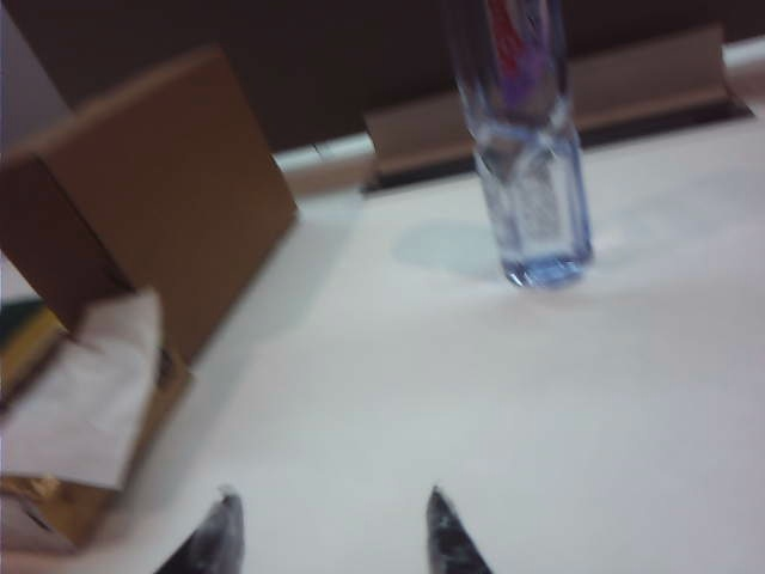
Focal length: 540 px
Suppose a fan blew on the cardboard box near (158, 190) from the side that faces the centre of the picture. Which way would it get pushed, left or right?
Left.
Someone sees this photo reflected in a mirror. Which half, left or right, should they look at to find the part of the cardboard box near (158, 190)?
Right.
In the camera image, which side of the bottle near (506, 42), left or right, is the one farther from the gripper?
Right.
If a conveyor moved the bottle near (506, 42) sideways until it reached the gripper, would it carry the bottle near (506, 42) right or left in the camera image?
Left.
